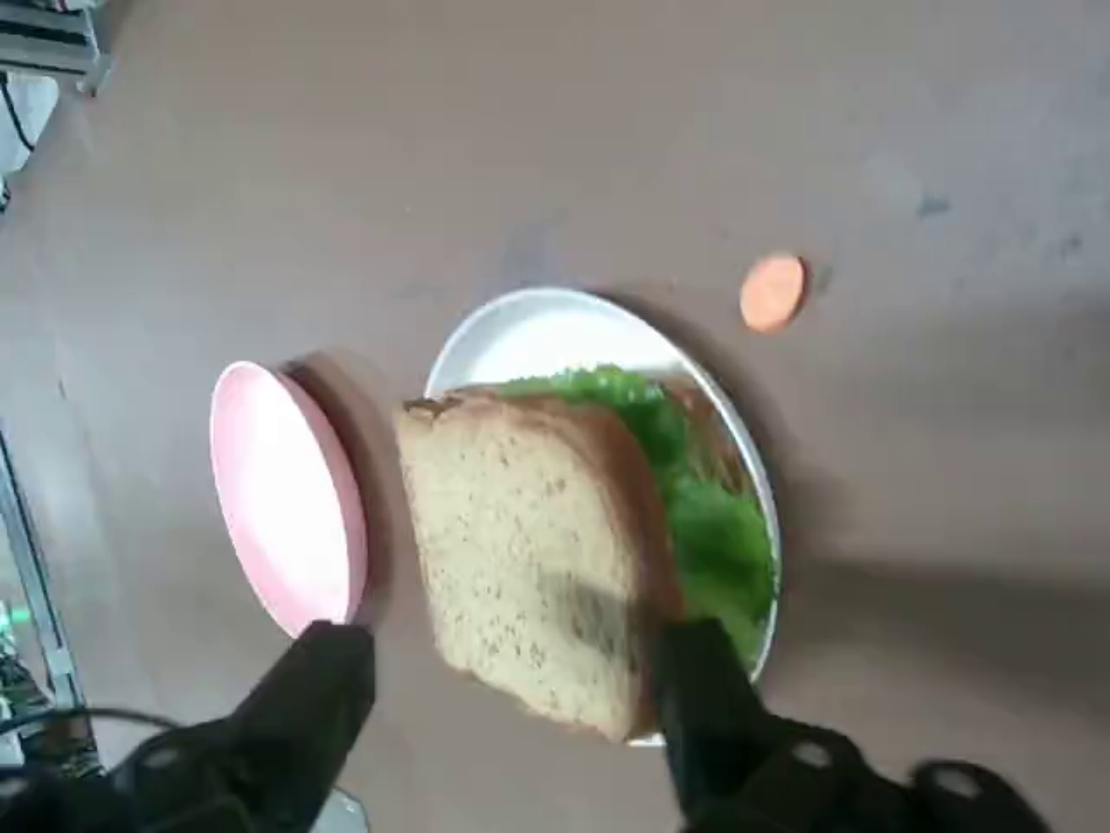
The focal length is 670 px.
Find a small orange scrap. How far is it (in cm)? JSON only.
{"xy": [772, 290], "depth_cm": 20.6}
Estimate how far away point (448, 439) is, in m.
0.240
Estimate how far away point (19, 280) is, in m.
1.029
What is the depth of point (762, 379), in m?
0.217
